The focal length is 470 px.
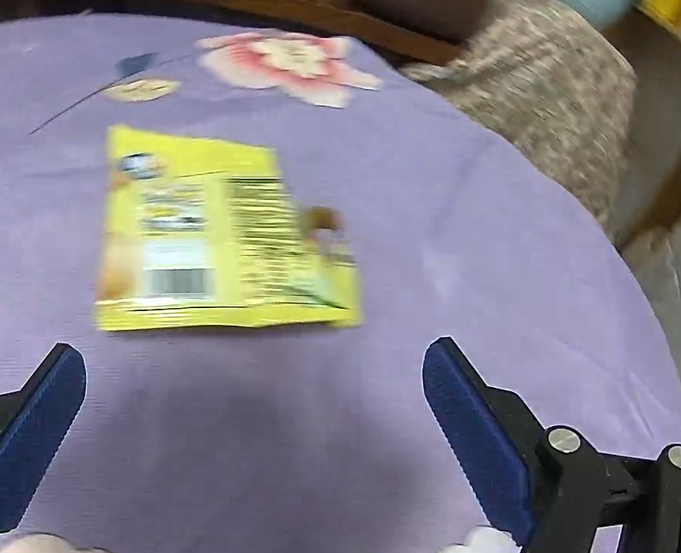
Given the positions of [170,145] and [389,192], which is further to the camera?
[389,192]

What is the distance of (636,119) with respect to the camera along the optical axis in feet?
3.336

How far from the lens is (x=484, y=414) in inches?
3.45

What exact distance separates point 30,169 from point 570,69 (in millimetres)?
720

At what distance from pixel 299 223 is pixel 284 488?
12.3 centimetres

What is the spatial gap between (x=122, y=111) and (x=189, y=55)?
90mm

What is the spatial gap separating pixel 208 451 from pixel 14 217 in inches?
5.73

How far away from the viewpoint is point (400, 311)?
24.5 cm

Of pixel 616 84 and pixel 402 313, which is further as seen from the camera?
pixel 616 84

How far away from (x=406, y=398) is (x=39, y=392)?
0.554ft

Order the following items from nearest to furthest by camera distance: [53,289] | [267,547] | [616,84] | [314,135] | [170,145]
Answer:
[267,547] → [53,289] → [170,145] → [314,135] → [616,84]

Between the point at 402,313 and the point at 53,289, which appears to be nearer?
the point at 53,289

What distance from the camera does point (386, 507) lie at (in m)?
0.180

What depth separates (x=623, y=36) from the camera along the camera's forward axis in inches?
37.78

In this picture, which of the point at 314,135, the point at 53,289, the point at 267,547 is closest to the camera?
the point at 267,547

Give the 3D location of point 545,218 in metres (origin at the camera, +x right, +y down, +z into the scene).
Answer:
(0.158, -0.039, 0.333)

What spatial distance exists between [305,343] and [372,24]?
0.518m

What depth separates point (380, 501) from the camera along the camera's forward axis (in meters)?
0.181

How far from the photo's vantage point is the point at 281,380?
20.0 centimetres

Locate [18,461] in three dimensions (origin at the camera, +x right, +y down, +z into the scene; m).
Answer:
(-0.057, 0.037, 0.066)

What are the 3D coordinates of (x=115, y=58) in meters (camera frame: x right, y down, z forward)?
(-0.163, -0.161, 0.289)

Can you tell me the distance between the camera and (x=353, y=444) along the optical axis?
194 millimetres

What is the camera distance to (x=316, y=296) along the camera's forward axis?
0.654ft
